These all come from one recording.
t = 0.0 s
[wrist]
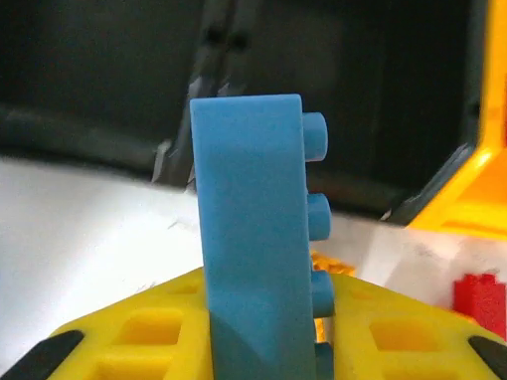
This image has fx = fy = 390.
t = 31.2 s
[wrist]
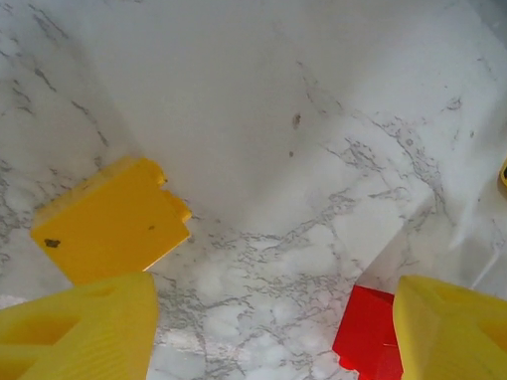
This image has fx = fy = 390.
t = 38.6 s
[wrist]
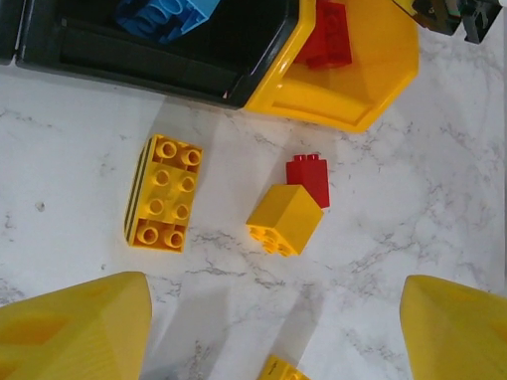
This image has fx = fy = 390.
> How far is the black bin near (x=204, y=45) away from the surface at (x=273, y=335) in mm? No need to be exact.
My estimate is 215 millimeters.
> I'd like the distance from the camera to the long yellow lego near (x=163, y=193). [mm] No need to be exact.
It's 222 millimeters away.
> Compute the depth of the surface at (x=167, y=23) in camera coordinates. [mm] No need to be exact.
Its depth is about 206 millimeters.
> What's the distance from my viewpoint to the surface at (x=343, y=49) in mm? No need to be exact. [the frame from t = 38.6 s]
It's 304 millimeters away.
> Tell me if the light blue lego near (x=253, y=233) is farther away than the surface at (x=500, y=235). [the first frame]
No
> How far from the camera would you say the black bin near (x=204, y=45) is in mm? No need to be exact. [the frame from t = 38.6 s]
It's 254 millimeters away.
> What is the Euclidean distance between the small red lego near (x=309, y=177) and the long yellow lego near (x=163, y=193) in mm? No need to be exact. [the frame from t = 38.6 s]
Best guess: 118 millimeters.
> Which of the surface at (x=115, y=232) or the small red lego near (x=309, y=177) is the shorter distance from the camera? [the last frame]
Going with the surface at (x=115, y=232).
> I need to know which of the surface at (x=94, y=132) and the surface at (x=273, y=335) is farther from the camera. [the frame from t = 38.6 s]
I think the surface at (x=273, y=335).
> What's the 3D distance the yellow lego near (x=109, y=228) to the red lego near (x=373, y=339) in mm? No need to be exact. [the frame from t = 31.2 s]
~142 millimeters
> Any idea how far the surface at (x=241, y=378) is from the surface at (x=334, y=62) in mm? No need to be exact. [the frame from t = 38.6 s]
Roughly 245 millimeters in a straight line.
